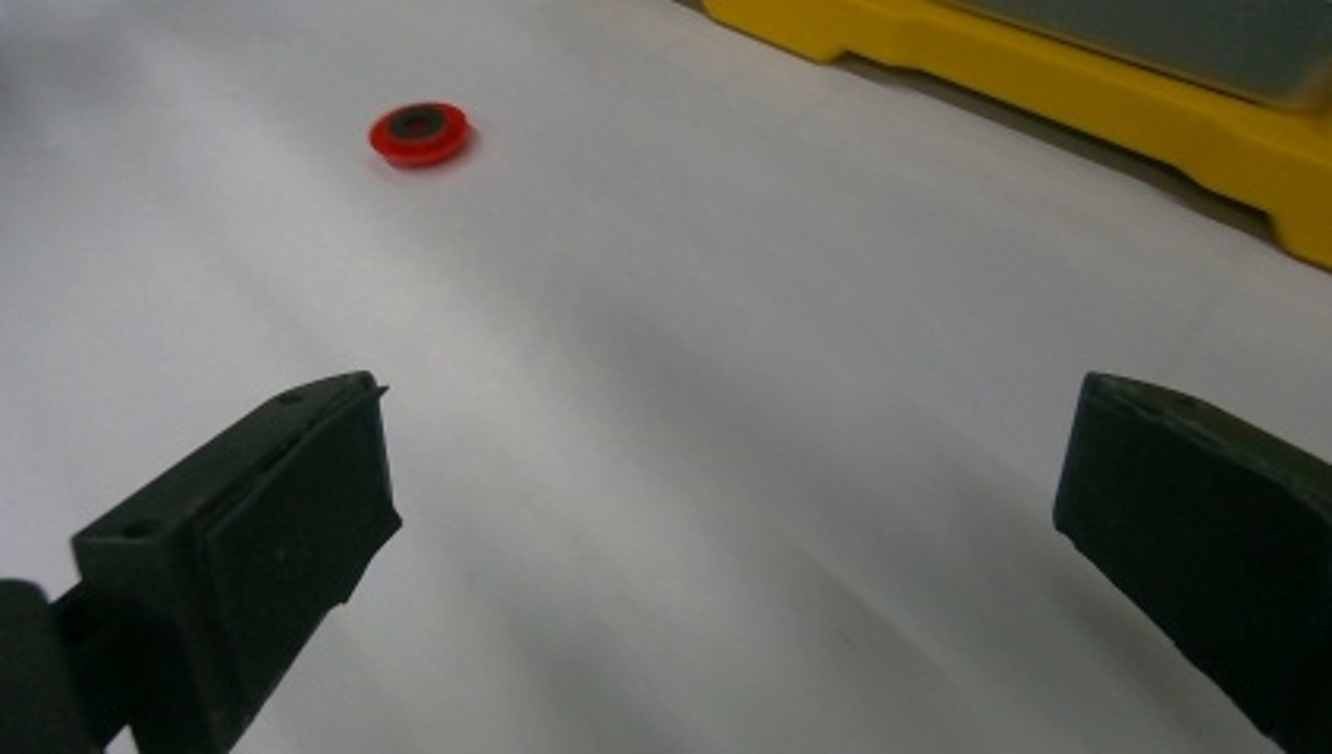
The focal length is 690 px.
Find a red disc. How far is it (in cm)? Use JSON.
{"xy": [419, 133], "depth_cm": 20.1}
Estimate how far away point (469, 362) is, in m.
0.156
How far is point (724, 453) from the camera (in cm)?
14.1
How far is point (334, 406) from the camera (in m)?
0.080
